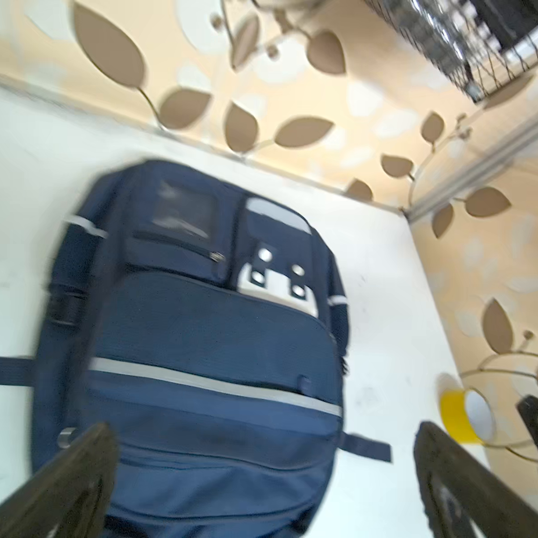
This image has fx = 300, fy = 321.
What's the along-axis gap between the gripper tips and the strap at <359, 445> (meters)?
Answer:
0.23
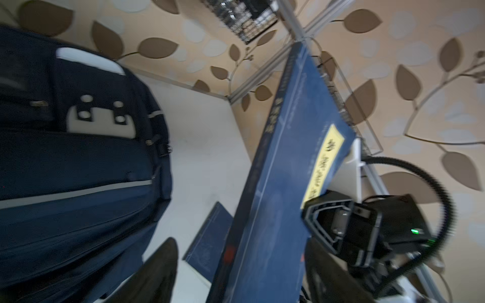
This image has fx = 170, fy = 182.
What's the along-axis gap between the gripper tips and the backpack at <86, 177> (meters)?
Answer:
0.17
